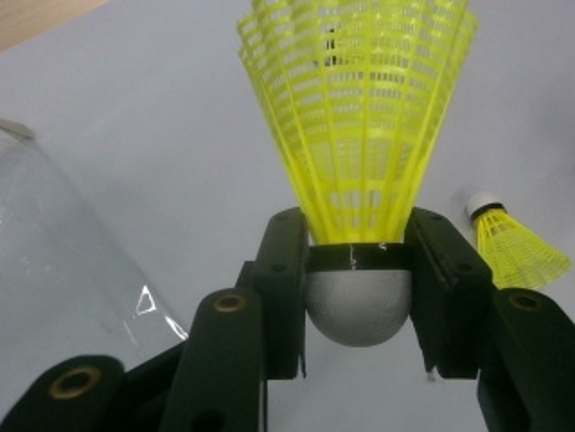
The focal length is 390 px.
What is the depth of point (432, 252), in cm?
8.4
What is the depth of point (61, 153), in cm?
28.4
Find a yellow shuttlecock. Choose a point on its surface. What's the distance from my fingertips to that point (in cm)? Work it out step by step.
Where the fingertips would meet: at (354, 238), depth ≈ 11.2 cm
Yellow shuttlecock: at (529, 265), depth ≈ 25.4 cm
Ahead = object depth − fingertip depth = 25.4 − 11.2 = 14.2 cm
Right of the fingertips ≈ 12.9 cm
Down from the fingertips ≈ 2.6 cm
Straight-line distance = √(ahead² + right² + down²) = √(14.2² + 12.9² + 2.6²) = 19.4 cm
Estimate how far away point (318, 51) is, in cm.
8.6
